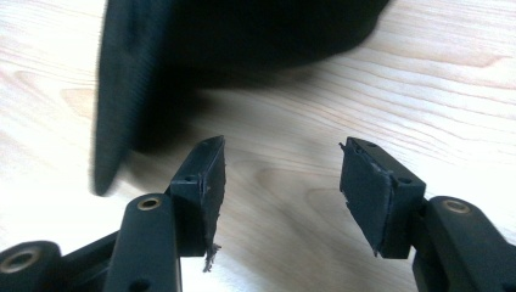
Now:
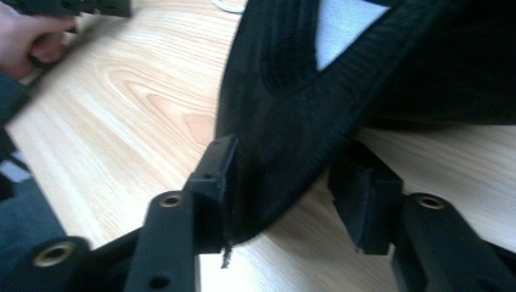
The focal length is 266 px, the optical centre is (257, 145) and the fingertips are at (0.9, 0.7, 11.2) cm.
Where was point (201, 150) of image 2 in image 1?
[81, 122]
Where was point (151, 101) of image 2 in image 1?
[21, 78]
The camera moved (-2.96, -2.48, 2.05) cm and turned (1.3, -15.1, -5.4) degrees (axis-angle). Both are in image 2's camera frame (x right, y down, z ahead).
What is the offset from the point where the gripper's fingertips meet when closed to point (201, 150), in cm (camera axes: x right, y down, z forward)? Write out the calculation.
Match in image 1: (81, 122)
Lens distortion: small
Corrected for the turn = (81, 122) rotated by (-1.3, 15.1, 5.4) degrees = (171, 119)
Disparity in y = 119 - 150 = -31 px
Pixels from centre = 119 - 145 = -26 px
Depth = (focal length * move down - pixels from centre * move ahead) / disparity = (266 * (-2.48) - (-26) * 2.05) / (-31) = (-659.68 - (-53.3)) / (-31) = -606.38 / (-31) = 19.6 cm
Right of the camera = (x - centre x) * depth / focal length = (201 - 257) * 19.6 / 266 = -4.1 cm
Down from the camera = (y - centre y) * depth / focal length = (150 - 145) * 19.6 / 266 = 0.4 cm
From the fingertips = (right, down, depth) - fingertips = (-4.1, 0.4, 19.6) - (0.9, 0.7, 11.2) = (-5.0, -0.3, 8.4) cm
Is that point where the fingertips would close? no
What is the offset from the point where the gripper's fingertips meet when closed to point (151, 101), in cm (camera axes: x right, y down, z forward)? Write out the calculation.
Match in image 1: (21, 78)
Lens distortion: small
Corrected for the turn = (21, 78) rotated by (-1.3, 15.1, 5.4) degrees = (131, 79)
Disparity in y = 79 - 101 = -22 px
Pixels from centre = 79 - 145 = -66 px
Depth = (focal length * move down - pixels from centre * move ahead) / disparity = (266 * (-2.48) - (-66) * 2.05) / (-22) = (-659.68 - (-135.3)) / (-22) = -524.38 / (-22) = 23.8 cm
Right of the camera = (x - centre x) * depth / focal length = (151 - 257) * 23.8 / 266 = -9.5 cm
Down from the camera = (y - centre y) * depth / focal length = (101 - 145) * 23.8 / 266 = -3.9 cm
From the fingertips = (right, down, depth) - fingertips = (-9.5, -3.9, 23.8) - (0.9, 0.7, 11.2) = (-10.4, -4.6, 12.6) cm
Is that point where the fingertips would close? no
